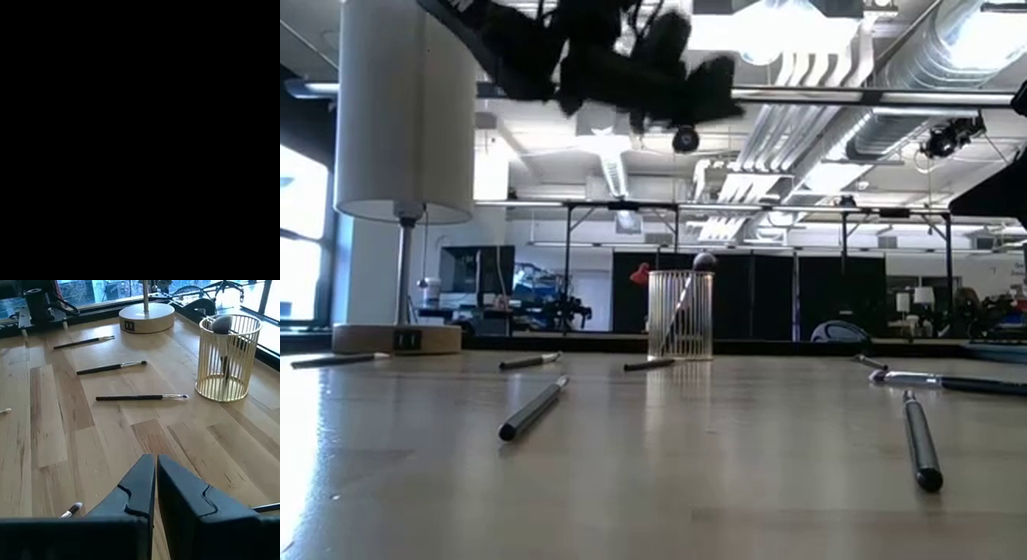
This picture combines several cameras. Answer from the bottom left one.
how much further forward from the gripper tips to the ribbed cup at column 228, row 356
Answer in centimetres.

25.0 cm

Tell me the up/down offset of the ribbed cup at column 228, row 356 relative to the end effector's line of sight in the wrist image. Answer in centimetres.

up: 1.9 cm

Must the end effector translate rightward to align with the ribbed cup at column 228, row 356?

yes

